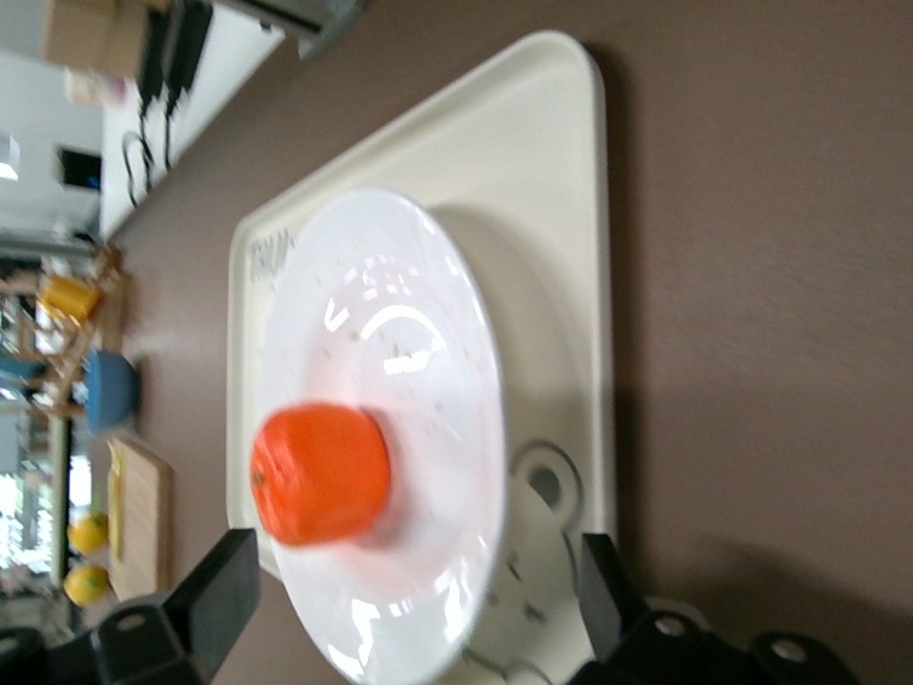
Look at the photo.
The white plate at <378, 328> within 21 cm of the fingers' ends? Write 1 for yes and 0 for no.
1
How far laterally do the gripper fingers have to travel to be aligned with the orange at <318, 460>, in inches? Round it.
left: 2 in
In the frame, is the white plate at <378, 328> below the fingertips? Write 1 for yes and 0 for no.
0
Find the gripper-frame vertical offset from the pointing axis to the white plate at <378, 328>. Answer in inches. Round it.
up: 2 in
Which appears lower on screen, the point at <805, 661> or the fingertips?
the point at <805, 661>
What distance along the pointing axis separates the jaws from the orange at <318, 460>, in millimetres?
90 mm
